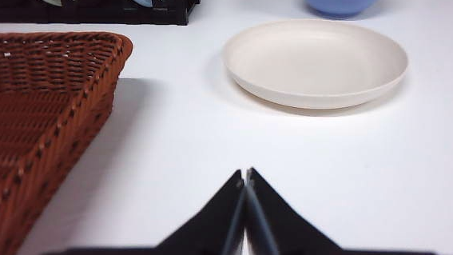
What is the separation between the fingertips and the cream plate at (315, 62)? Tell me briefly.
=> 31.3 cm.
how far left-right is the basket at (39, 94) relative to the hand
Tell me briefly.
=> Looks like 20.9 cm to the left.
if the hand moves 50 cm straight ahead, does it still fall short of the basket at (39, 94)
=> no
